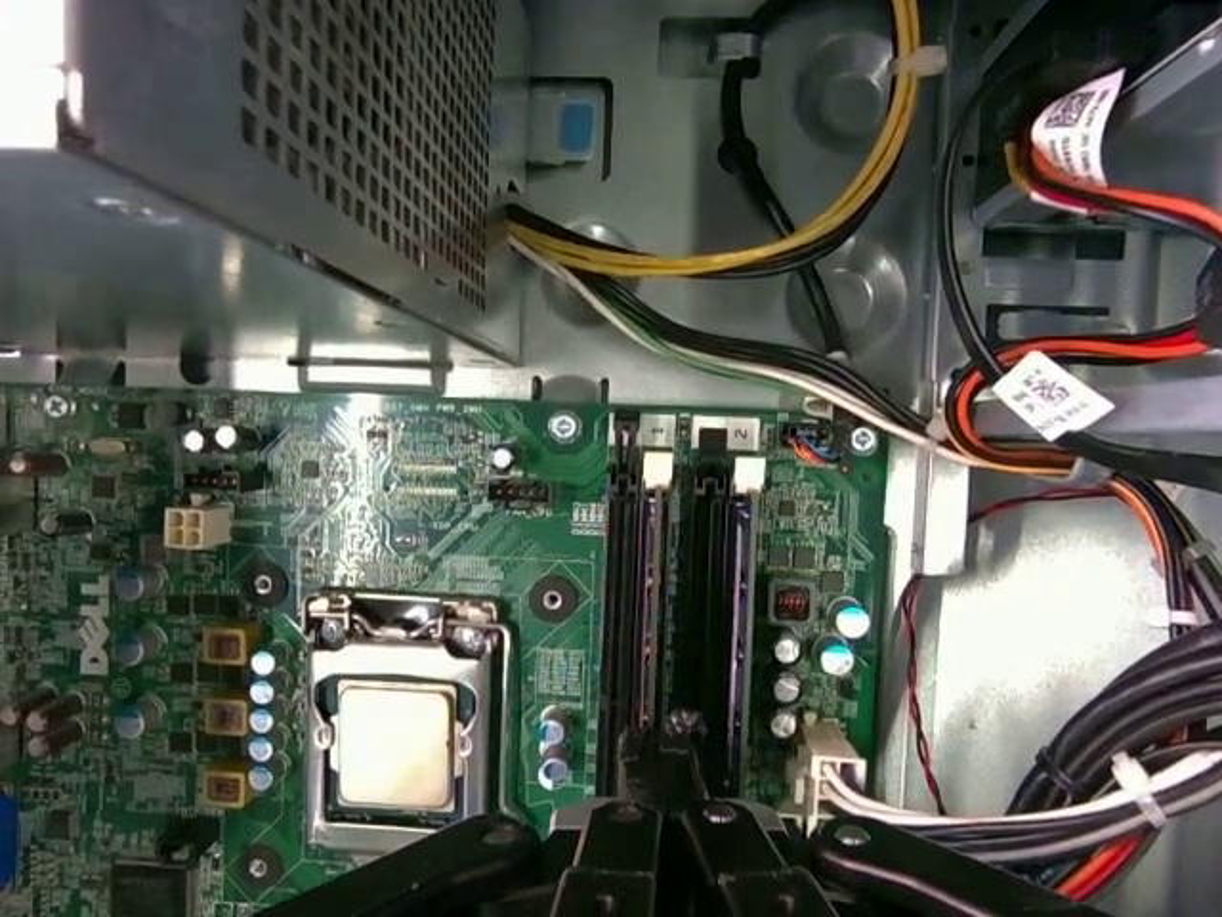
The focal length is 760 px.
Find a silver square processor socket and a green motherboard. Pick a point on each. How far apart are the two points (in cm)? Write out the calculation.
Silver square processor socket: pixel (392, 753), depth ≈ 18.8 cm
Green motherboard: pixel (316, 629), depth ≈ 19.1 cm
Difference in the image plane ≈ 3.6 cm
Depth difference = 19.1 − 18.8 = 0.3 cm
Distance = √(difference in the image plane² + depth difference²) = √(3.6² + 0.3²) = 3.6 cm
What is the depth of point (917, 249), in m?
0.190
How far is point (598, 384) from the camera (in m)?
0.196
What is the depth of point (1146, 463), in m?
0.119
